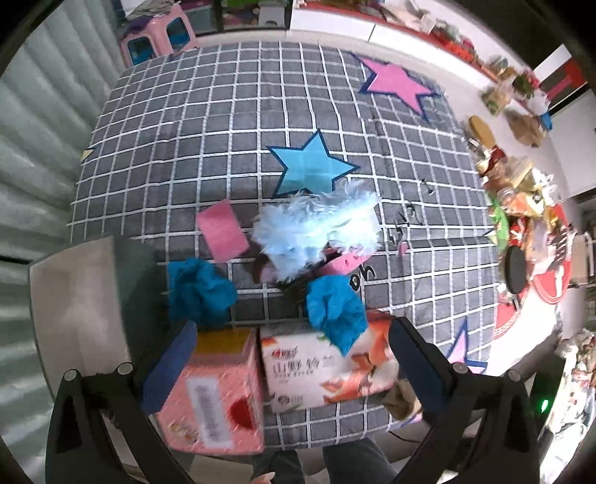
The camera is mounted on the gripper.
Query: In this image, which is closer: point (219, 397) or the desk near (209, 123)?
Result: point (219, 397)
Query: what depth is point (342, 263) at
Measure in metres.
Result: 0.235 m, roughly.
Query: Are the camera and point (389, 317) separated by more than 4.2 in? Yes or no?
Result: Yes.
